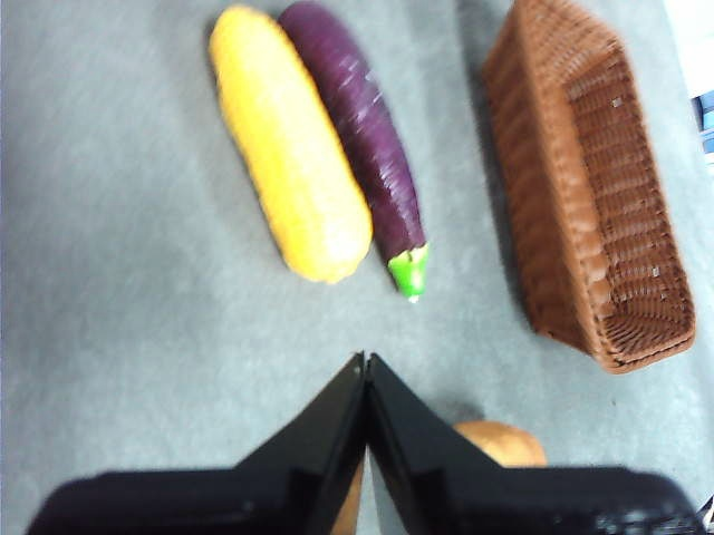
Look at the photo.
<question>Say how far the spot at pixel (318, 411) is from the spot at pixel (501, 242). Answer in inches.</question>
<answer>roughly 12.2 in</answer>
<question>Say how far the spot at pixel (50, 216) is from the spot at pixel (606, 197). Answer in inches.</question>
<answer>roughly 17.7 in</answer>
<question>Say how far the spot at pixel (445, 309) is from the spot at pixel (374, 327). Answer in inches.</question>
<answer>roughly 2.5 in</answer>
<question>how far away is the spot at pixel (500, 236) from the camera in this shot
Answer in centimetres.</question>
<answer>roughly 38.4 cm</answer>
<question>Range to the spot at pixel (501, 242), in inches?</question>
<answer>roughly 15.1 in</answer>
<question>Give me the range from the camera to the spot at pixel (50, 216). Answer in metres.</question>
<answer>roughly 0.191 m</answer>
